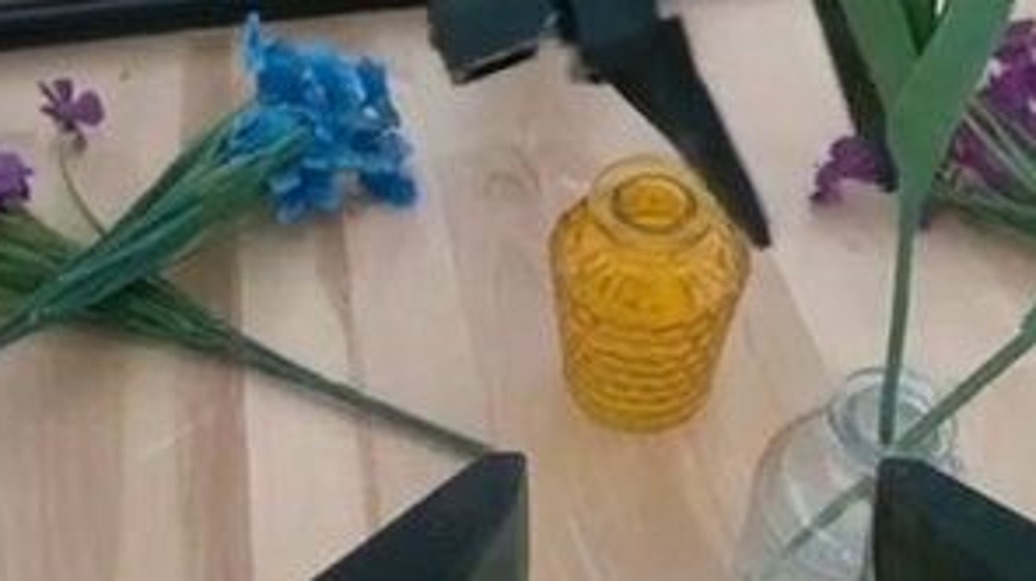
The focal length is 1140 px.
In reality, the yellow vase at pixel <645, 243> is six centimetres wide.
